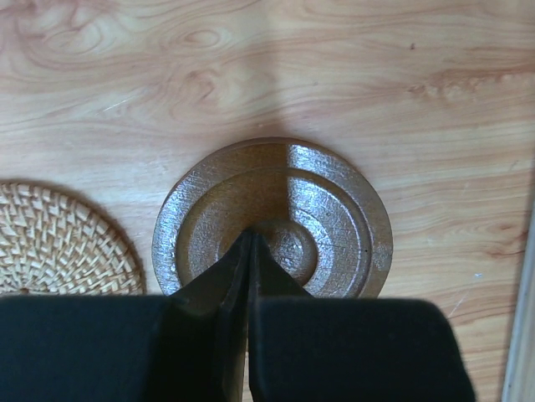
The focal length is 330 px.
[request] To get my fingers lined up with the brown ringed coaster at column 320, row 215, which way and how far do I move sideways? Reply in plain English.
[reply] About 31 mm right, I think.
[request] In this image, is the woven coaster at column 60, row 249 less than 40 mm from the tips of the fingers?
[reply] no
[request] Along the approach direction, how far must the gripper still advance to reach the brown ringed coaster at column 320, row 215? Reply in plain English.
[reply] About 6 mm along the axis.
